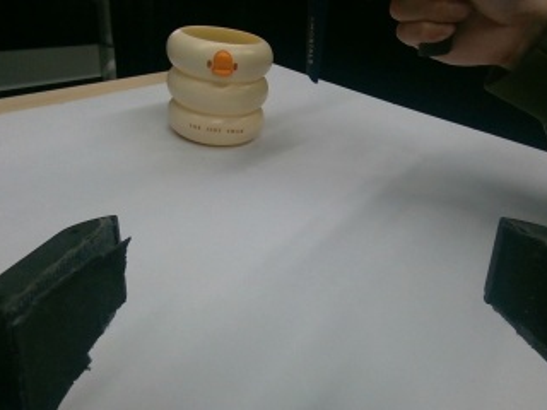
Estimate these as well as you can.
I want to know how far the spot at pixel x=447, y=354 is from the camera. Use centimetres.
21.6 centimetres.
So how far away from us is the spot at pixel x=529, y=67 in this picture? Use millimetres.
272 millimetres.
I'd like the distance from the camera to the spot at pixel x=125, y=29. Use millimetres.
2067 millimetres.
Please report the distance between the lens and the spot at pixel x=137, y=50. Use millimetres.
2248 millimetres.
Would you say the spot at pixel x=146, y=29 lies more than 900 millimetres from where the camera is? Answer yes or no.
Yes.
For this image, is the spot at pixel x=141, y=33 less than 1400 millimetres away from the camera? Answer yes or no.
No.
